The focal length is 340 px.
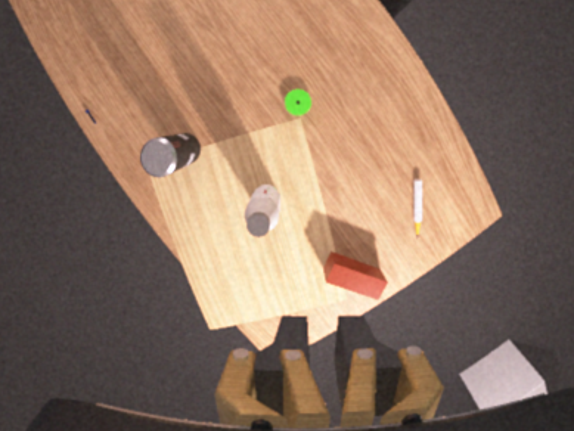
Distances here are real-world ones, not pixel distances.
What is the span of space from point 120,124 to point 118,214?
0.913m

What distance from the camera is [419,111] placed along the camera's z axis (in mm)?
522

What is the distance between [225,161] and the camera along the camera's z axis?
55.1 centimetres

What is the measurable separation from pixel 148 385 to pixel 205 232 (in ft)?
4.904

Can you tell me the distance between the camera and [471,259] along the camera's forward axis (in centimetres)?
136.6

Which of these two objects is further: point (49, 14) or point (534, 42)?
point (534, 42)

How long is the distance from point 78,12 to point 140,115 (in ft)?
0.838

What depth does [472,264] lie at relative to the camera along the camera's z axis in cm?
137.4

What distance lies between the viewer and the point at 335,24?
485mm

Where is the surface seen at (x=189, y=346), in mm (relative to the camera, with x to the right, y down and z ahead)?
(-468, 628, 1506)

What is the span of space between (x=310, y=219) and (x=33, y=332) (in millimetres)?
1951

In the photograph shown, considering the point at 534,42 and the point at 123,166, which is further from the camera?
the point at 534,42

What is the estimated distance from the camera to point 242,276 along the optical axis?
60.8 centimetres

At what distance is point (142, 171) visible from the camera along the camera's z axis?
21.92 inches

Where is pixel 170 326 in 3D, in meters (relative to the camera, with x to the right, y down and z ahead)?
(-0.548, 0.525, 1.477)

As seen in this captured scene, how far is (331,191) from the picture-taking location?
0.563 metres

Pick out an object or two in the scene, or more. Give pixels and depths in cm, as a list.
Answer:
- marker (416,204): 55.3 cm
- gear (301,98): 50.9 cm
- can (168,154): 41.5 cm
- bottle (263,210): 44.1 cm
- block (354,276): 54.6 cm
